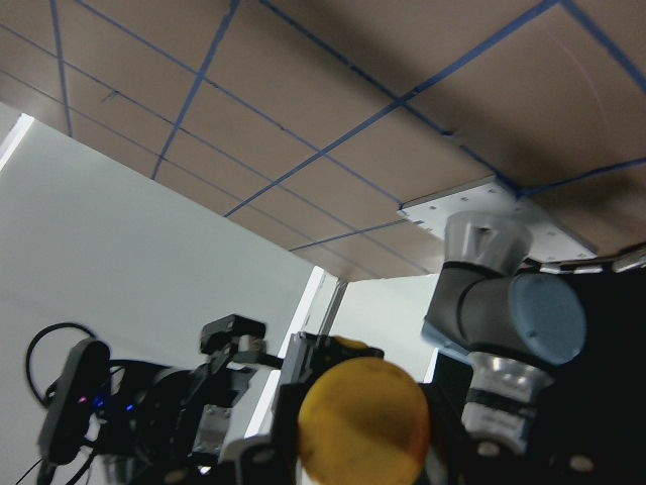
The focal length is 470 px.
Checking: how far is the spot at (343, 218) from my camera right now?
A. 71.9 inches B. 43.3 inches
B.
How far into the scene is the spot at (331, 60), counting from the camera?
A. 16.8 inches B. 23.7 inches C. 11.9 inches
B.
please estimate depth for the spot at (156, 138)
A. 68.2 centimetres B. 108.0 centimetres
B.
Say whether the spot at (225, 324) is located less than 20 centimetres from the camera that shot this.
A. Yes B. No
B.
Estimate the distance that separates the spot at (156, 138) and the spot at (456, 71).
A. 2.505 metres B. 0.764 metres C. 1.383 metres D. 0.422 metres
B.
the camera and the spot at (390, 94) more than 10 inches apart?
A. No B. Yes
B.
